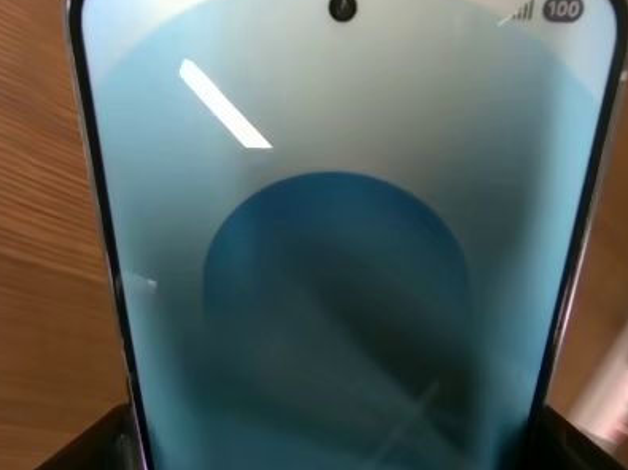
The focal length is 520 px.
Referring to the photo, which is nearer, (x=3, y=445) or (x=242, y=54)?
(x=242, y=54)

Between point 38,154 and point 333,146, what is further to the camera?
point 38,154

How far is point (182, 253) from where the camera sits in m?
0.08

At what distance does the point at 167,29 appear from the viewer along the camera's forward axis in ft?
0.22

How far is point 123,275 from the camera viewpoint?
0.08 meters

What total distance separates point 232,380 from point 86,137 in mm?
45

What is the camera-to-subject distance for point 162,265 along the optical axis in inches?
3.23

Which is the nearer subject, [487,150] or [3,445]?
[487,150]

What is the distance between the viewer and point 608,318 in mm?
437

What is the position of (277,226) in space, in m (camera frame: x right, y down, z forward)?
(-0.005, -0.001, 0.078)

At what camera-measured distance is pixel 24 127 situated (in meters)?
0.20

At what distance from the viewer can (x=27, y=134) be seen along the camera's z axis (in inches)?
8.06

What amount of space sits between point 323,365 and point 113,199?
0.04 meters

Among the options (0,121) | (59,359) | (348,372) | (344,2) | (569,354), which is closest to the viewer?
(344,2)

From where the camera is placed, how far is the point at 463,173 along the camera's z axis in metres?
0.07

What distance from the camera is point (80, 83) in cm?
7.4

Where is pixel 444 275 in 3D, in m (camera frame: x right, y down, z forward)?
(0.020, 0.006, 0.077)

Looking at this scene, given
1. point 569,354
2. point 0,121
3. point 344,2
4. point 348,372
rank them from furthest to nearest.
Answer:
point 569,354
point 0,121
point 348,372
point 344,2

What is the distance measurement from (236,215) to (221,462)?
1.91 inches

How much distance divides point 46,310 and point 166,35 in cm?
19.7

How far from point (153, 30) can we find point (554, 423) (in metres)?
0.08

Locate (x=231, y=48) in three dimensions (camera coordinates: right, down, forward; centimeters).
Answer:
(-1.1, -2.4, 6.7)

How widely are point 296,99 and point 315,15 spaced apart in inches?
0.42
